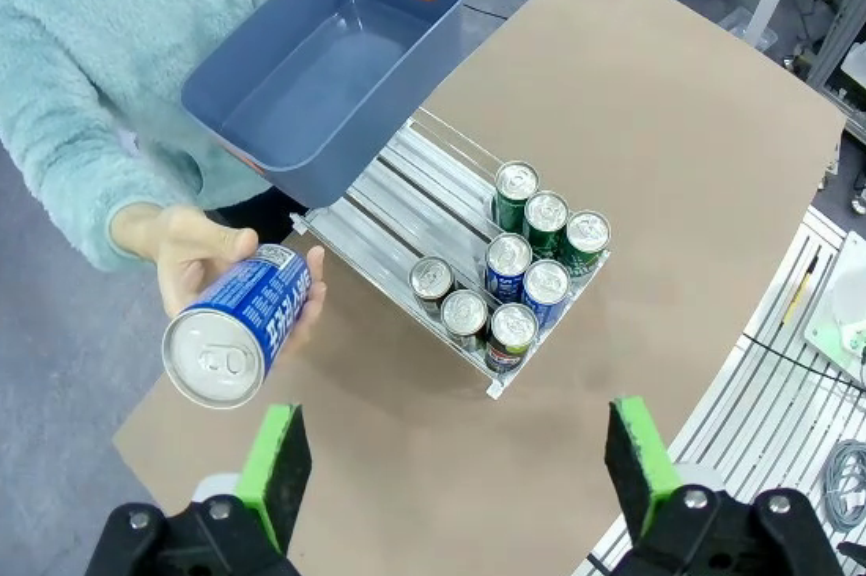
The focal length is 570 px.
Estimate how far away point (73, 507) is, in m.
1.413
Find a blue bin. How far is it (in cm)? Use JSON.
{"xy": [321, 74], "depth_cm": 63.0}
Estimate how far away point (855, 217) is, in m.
1.727
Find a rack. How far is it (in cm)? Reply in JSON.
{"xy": [419, 203], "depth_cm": 80.6}
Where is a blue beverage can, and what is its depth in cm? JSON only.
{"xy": [507, 258], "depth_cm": 62.3}
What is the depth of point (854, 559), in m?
0.628
